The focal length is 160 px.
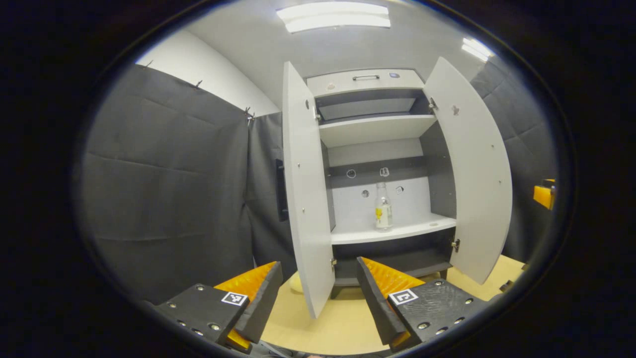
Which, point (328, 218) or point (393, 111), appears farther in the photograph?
point (393, 111)

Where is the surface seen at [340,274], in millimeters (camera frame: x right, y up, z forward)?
(94, -437, 552)

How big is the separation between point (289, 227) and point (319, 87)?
3.007 ft

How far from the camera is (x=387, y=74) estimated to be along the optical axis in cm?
50.3

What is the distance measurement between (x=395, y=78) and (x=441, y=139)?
360 millimetres

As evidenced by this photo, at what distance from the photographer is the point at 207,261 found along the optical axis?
24.93 inches

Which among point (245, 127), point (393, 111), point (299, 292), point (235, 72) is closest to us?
point (299, 292)

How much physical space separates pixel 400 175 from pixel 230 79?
88.01 inches

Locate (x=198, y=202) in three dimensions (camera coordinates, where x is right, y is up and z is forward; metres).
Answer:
(-0.670, -0.132, 0.711)

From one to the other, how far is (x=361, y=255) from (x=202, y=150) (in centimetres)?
114.2

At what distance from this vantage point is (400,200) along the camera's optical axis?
2.336 ft

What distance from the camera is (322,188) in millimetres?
507

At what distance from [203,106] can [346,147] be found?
3.386ft

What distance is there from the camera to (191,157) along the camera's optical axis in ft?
2.297

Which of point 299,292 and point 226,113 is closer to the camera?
point 299,292

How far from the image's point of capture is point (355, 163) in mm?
776

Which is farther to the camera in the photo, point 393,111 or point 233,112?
point 233,112

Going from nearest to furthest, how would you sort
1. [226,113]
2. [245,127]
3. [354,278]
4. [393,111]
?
[354,278], [393,111], [226,113], [245,127]

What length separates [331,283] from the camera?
446mm

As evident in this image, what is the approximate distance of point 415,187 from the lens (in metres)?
0.696

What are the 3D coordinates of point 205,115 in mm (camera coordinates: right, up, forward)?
(-773, 526, 808)

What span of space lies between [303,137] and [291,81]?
186mm

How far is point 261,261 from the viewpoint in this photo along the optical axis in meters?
0.966
